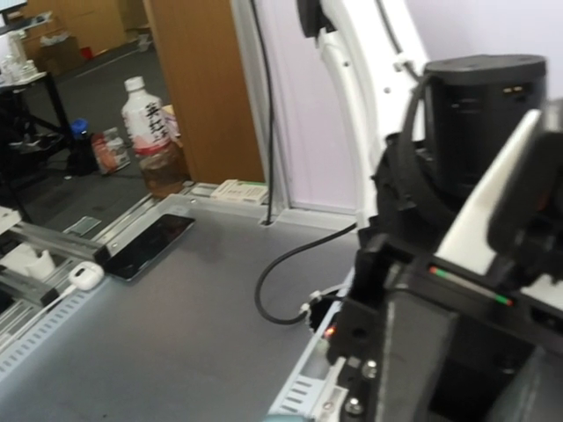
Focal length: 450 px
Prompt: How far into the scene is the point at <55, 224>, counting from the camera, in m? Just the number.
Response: 2.540

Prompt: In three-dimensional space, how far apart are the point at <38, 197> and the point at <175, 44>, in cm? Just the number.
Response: 212.1

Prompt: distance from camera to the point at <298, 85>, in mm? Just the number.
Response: 628

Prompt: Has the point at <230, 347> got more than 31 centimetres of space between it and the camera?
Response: Yes

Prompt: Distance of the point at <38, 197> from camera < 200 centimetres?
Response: No

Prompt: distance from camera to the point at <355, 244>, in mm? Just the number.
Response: 629

